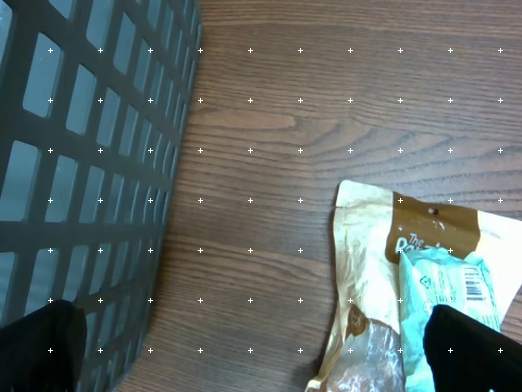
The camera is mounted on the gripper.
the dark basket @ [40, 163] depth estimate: 11.9 centimeters
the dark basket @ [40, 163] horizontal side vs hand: Left
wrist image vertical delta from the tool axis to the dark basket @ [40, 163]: 3.0 centimeters up
